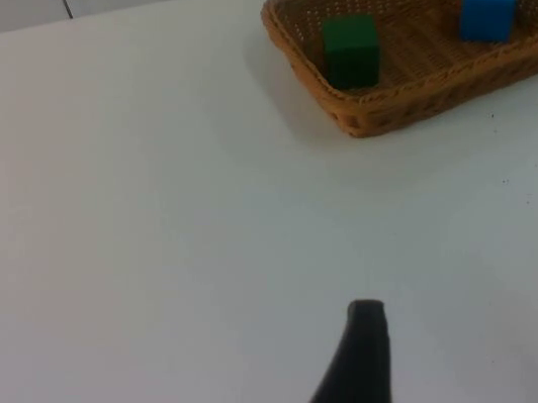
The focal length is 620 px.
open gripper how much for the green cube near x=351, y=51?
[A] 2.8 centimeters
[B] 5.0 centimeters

B

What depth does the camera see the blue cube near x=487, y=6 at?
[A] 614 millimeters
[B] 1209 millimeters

A

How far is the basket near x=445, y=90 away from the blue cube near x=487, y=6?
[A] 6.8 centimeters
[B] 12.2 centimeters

B

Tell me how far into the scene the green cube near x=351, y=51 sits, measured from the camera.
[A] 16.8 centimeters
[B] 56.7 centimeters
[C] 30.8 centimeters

B

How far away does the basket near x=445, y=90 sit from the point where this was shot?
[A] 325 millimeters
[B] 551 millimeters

B

